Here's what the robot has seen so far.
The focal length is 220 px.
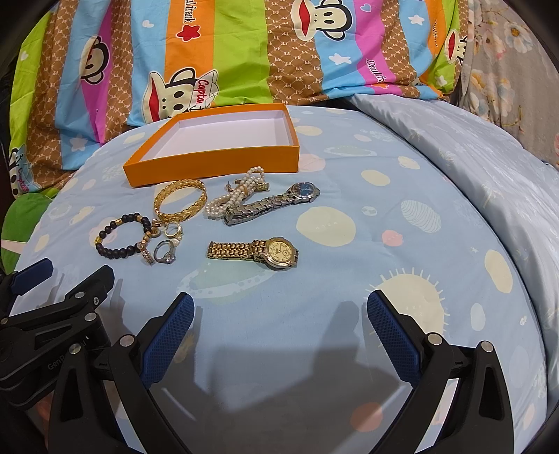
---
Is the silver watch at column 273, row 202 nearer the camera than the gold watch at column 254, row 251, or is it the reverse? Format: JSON {"estimate": "gold watch"}
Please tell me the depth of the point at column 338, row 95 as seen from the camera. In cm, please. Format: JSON {"estimate_cm": 45.4}
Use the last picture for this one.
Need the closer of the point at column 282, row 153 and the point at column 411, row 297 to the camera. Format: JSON {"estimate": "point at column 411, row 297"}
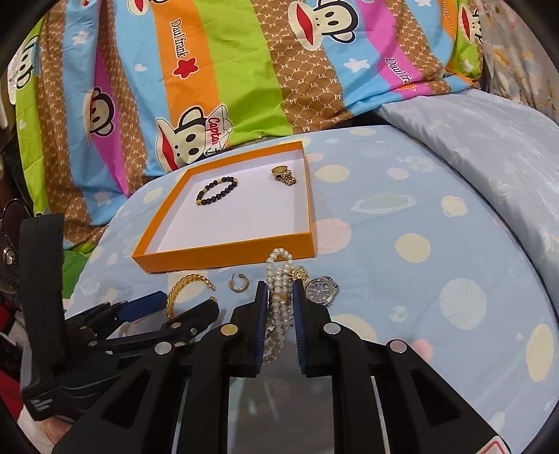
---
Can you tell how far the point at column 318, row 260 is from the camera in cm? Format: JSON {"estimate_cm": 19.1}
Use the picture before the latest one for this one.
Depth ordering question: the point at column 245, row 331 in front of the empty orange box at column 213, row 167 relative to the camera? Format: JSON {"estimate": true}
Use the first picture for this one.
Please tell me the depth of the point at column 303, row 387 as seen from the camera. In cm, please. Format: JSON {"estimate_cm": 9.7}
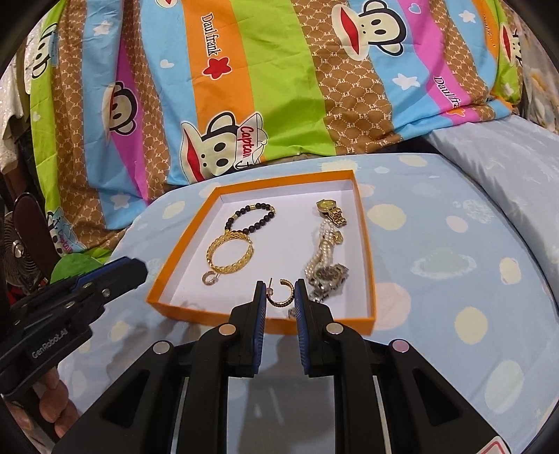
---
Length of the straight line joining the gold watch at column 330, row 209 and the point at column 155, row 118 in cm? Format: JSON {"estimate_cm": 55.4}
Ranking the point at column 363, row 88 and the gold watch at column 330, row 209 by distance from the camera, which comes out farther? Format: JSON {"estimate": "point at column 363, row 88"}
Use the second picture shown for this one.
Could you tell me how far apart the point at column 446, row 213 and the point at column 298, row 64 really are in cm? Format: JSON {"estimate_cm": 47.8}
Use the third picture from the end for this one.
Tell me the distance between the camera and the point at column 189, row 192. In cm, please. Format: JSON {"estimate_cm": 21.1}
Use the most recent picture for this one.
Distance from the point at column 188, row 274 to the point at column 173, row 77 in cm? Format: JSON {"estimate_cm": 47.4}
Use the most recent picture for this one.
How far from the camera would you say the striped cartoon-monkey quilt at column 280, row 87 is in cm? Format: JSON {"estimate_cm": 38.7}
